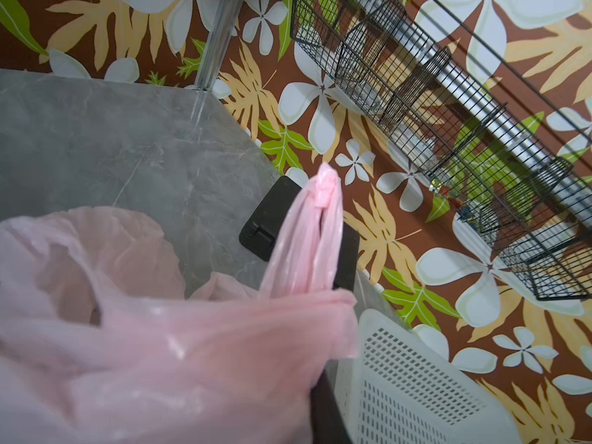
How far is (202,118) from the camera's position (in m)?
0.64

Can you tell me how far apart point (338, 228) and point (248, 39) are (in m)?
0.73

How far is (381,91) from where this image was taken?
1.656 feet

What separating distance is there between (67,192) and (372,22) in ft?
1.89

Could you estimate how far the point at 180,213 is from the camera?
1.439 ft

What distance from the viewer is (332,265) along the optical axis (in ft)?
0.26

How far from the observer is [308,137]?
2.084ft

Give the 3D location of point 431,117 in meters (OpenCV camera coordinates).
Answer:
(0.260, -0.186, 0.468)

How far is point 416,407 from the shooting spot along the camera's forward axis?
451 millimetres

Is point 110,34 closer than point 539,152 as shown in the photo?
No

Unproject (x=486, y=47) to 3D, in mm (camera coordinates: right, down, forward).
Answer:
(309, -264, 393)

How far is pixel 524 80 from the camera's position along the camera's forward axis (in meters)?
0.37

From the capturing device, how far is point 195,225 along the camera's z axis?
0.44m

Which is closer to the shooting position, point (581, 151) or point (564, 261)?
point (581, 151)

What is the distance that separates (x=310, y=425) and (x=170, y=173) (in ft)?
1.63

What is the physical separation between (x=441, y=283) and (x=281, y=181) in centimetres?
41.6

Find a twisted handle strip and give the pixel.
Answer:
(318, 231)

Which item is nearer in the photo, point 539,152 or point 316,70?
point 539,152
